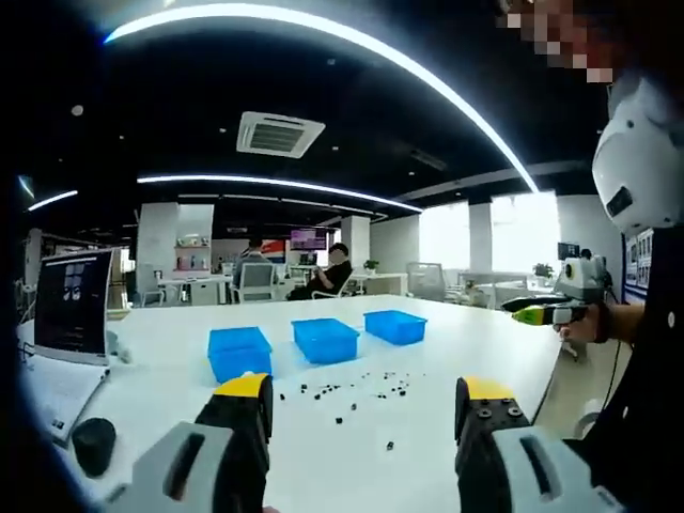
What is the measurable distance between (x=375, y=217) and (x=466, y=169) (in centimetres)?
276.4

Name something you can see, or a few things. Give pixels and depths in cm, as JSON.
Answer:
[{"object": "resistors", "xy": [354, 406], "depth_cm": 28.2}, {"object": "white table", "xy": [481, 353], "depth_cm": 45.8}]

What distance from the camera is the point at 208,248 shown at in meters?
3.30

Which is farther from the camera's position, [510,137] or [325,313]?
[510,137]

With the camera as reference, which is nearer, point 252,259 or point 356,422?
point 356,422

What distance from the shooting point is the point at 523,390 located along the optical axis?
0.873 ft

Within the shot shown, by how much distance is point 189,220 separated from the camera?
10.186 feet

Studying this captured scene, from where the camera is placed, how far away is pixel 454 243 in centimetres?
475.1

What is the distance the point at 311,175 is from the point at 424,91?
8.371 feet

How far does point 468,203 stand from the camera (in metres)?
4.42

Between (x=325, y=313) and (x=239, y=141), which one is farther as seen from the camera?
(x=239, y=141)

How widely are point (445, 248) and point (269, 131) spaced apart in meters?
4.27

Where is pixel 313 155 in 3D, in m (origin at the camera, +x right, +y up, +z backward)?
(-0.658, 1.774, -2.918)

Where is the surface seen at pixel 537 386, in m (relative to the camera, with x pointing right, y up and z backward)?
(0.312, -0.192, -0.265)

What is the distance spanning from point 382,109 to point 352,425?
102.61 inches

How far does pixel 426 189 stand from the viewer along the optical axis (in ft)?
14.07

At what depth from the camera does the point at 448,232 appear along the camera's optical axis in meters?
4.83

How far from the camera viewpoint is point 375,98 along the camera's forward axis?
1741 mm
